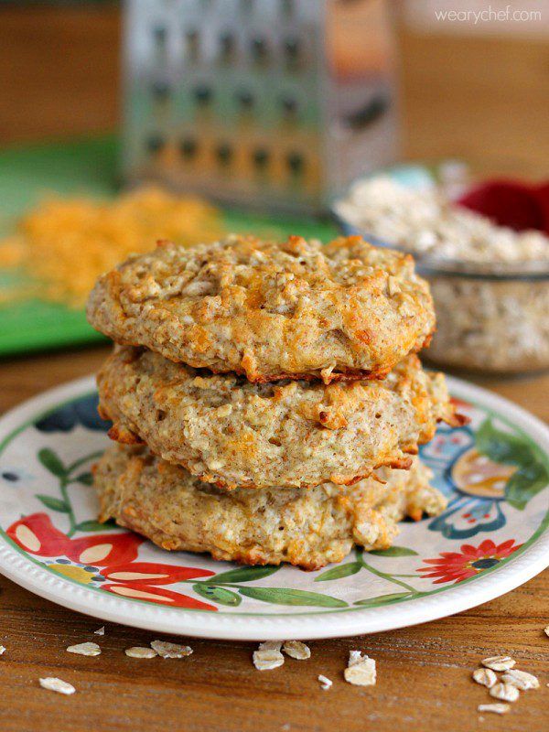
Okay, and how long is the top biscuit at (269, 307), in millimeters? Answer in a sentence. Taking its longest dimension, the top biscuit at (269, 307) measures about 86 mm.
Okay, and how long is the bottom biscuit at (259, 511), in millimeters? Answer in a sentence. Taking its longest dimension, the bottom biscuit at (259, 511) measures about 88 mm.
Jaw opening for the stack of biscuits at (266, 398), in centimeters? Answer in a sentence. Width-wise, the stack of biscuits at (266, 398) comes in at 9.2 cm.
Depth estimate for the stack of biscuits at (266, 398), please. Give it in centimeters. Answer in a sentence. The distance from the camera to the stack of biscuits at (266, 398) is 35.2 cm.
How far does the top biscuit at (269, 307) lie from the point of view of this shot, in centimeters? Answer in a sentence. The distance between the lens and the top biscuit at (269, 307) is 35.3 cm.
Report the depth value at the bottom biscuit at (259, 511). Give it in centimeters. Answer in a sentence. The camera sees the bottom biscuit at (259, 511) at a depth of 36.7 cm.
